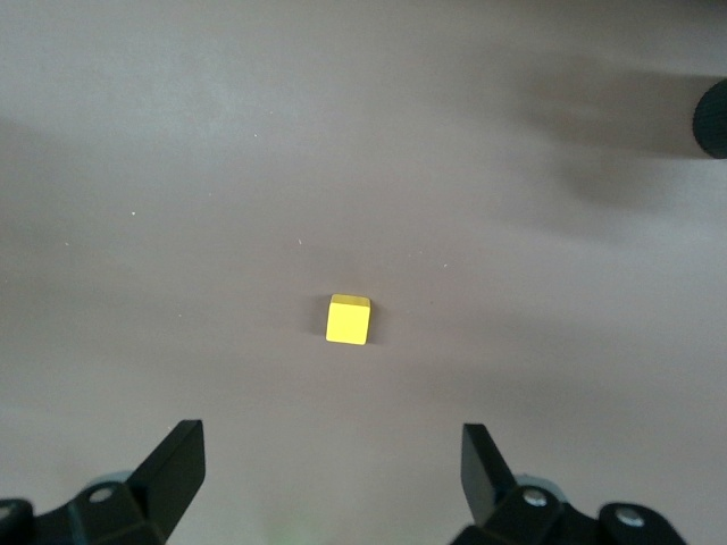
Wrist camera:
TCP to the yellow block at (x=349, y=311) along tool axis (inches) ... 15
